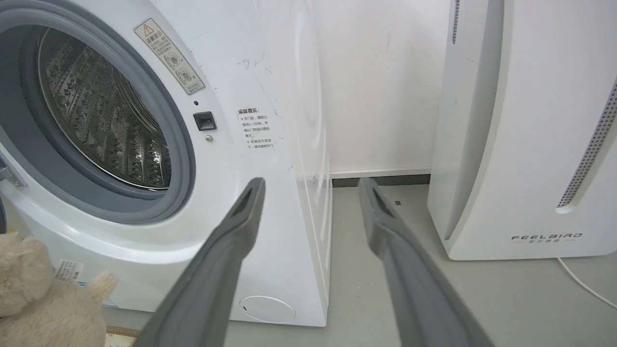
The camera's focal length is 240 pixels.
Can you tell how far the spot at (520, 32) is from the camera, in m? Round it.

Approx. 0.30 m

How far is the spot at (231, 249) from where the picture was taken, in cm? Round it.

Approx. 7 cm

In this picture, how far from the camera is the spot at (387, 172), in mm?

Approx. 866 mm

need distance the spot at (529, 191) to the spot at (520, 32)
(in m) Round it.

Approx. 0.29 m

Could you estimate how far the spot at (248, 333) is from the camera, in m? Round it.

Approx. 0.52 m

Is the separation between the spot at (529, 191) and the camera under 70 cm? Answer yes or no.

Yes

